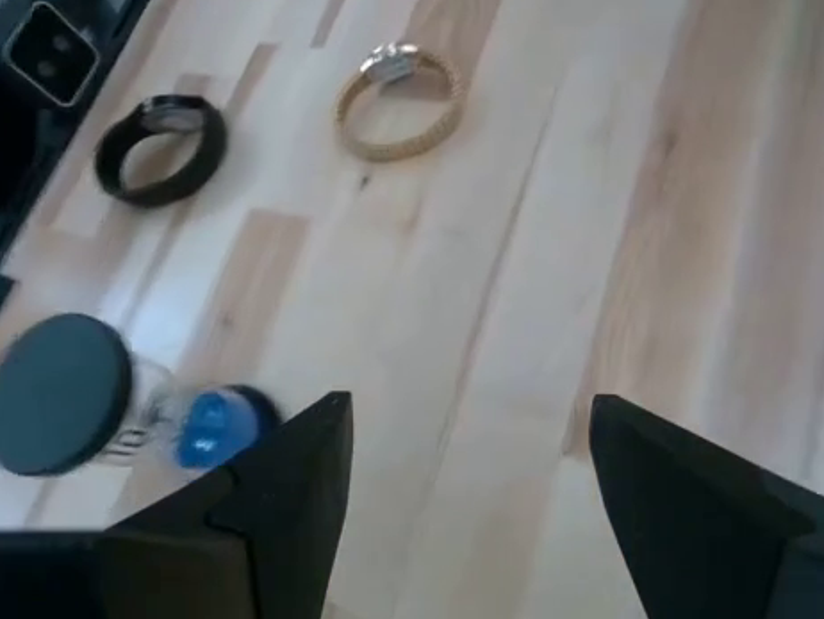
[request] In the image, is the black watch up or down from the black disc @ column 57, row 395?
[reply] Up.
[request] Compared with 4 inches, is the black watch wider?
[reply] No.
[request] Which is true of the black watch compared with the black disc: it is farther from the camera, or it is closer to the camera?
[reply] Farther.
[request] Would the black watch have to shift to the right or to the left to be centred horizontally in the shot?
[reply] Right.
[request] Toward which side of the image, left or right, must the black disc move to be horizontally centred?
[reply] Right.
